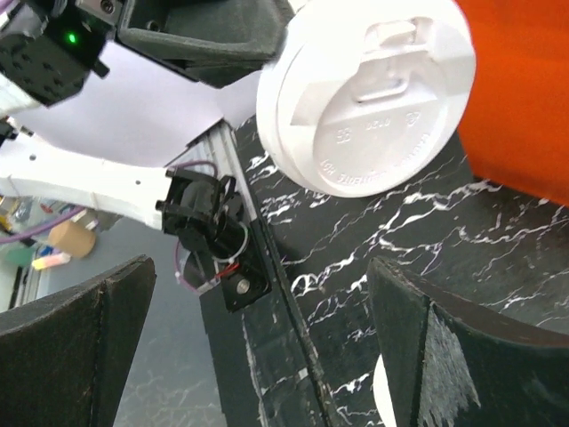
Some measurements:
(1) What is the Euclidean distance between the point at (276, 394) and the point at (309, 377), in millimetres?
Solution: Approximately 45 mm.
(2) Depth check: which is nearer the camera, the point at (325, 59) or the point at (84, 28)?
Solution: The point at (325, 59).
(3) How much distance separates the camera from the point at (180, 333), in millimetres?
Solution: Approximately 546 mm.
